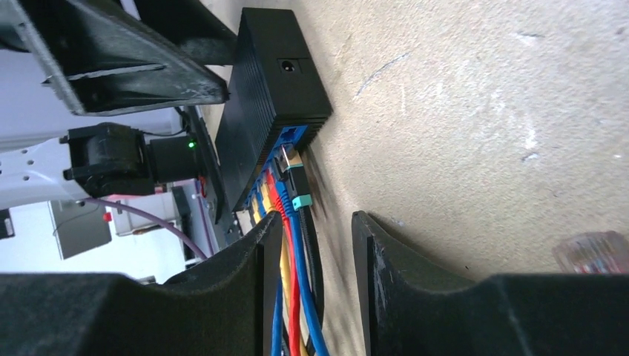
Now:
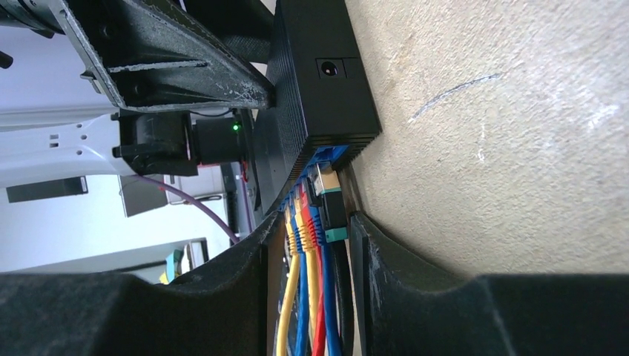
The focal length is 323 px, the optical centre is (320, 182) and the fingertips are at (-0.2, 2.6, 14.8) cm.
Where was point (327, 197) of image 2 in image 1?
[292, 171]
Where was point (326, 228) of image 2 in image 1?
[293, 197]
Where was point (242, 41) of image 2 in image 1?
[196, 47]
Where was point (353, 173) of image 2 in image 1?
[312, 154]
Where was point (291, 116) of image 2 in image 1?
[261, 107]
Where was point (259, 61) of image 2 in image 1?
[214, 64]
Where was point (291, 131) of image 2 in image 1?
[262, 119]
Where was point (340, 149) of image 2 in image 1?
[300, 130]
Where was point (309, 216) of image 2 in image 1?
[277, 194]
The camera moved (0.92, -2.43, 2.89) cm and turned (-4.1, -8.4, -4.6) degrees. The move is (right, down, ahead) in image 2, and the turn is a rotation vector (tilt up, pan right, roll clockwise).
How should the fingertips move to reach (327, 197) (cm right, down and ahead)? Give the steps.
Same point in image 1: (292, 171)
Lens distortion: small
With the camera's turn undone = (292, 171) rotated by (4.1, 8.4, 4.6) degrees = (341, 147)
Disparity in y = 147 - 197 = -50 px
Pixels from centre = 147 - 182 = -35 px
Depth = (focal length * move down - pixels from centre * move ahead) / disparity = (323 * (-2.43) - (-35) * 2.89) / (-50) = (-784.89 - (-101.15)) / (-50) = -683.74 / (-50) = 13.7 cm
Right of the camera = (x - centre x) * depth / focal length = (327 - 320) * 13.7 / 323 = 0.3 cm
Down from the camera = (y - centre y) * depth / focal length = (197 - 182) * 13.7 / 323 = 0.6 cm
Offset = (right, down, depth) - fingertips = (0.3, 0.6, 13.7) - (-0.2, 2.6, 14.8) = (0.5, -2.0, -1.1) cm
If I closed now, would that point be between the fingertips? no
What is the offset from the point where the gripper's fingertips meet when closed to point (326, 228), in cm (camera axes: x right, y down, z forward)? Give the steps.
Same point in image 1: (293, 197)
Lens distortion: small
With the camera's turn undone = (293, 197) rotated by (4.1, 8.4, 4.6) degrees = (340, 174)
Disparity in y = 174 - 228 = -54 px
Pixels from centre = 174 - 182 = -8 px
Depth = (focal length * move down - pixels from centre * move ahead) / disparity = (323 * (-2.43) - (-8) * 2.89) / (-54) = (-784.89 - (-23.12)) / (-54) = -761.77 / (-54) = 14.1 cm
Right of the camera = (x - centre x) * depth / focal length = (326 - 320) * 14.1 / 323 = 0.3 cm
Down from the camera = (y - centre y) * depth / focal length = (228 - 182) * 14.1 / 323 = 2.0 cm
Offset = (right, down, depth) - fingertips = (0.3, 2.0, 14.1) - (-0.2, 2.6, 14.8) = (0.5, -0.6, -0.7) cm
If I closed now, would that point be between the fingertips? yes
